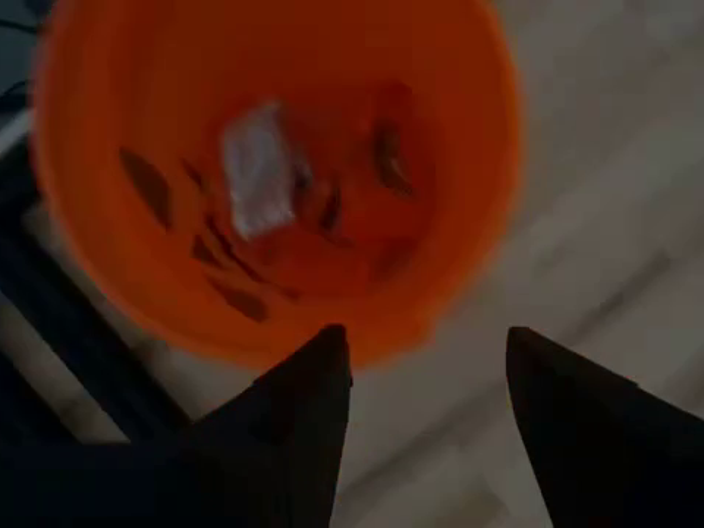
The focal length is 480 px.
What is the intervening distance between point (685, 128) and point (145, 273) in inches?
10.66

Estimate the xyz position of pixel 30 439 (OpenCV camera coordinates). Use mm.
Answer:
(-163, 89, 253)

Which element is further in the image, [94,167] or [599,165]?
[599,165]

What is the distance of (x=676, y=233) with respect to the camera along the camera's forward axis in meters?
0.241

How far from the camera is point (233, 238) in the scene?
24.1 centimetres

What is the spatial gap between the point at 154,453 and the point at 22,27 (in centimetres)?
146.3

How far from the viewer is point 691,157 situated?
0.240 meters

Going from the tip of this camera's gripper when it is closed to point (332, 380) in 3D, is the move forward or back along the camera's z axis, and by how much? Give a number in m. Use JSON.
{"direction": "back", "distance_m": 0.027}

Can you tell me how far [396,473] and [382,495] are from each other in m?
0.015

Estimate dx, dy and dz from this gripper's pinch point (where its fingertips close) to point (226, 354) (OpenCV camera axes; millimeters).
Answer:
(-57, 8, 40)

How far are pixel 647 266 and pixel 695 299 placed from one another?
32mm

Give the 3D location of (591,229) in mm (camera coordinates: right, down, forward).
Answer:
(129, -19, 245)

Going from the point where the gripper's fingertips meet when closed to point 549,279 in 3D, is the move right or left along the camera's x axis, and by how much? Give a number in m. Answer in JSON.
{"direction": "right", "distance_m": 0.087}

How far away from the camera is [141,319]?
14.8cm

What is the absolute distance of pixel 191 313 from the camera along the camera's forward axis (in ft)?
0.535

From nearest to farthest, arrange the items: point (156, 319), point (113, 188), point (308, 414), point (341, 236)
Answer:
point (308, 414) → point (156, 319) → point (113, 188) → point (341, 236)

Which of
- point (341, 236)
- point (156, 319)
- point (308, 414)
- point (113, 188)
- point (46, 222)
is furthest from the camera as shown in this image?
point (46, 222)

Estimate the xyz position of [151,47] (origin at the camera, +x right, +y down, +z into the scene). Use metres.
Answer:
(-0.072, -0.078, 0.178)

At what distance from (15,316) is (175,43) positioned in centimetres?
18.1

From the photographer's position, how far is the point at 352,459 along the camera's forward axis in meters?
0.258

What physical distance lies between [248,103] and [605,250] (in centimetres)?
19.8

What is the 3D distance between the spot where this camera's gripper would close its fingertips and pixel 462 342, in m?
0.151

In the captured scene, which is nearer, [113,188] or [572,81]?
[113,188]

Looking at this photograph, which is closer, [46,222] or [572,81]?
[572,81]

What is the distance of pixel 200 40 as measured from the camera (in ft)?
0.621

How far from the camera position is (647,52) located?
0.793ft

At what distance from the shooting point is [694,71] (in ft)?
0.785
